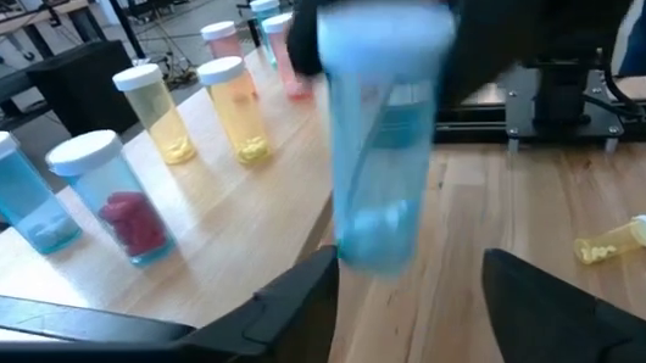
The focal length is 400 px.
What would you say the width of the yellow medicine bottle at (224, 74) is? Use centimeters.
My estimate is 2.4 centimeters.

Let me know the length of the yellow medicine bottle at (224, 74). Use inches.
It measures roughly 2.5 inches.

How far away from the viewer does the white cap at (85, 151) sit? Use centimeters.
15.7 centimeters from the camera.

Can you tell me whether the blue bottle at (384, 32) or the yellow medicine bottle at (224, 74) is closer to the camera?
The blue bottle, I think.

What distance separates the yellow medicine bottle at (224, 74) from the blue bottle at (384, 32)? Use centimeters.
The distance is about 16.8 centimeters.

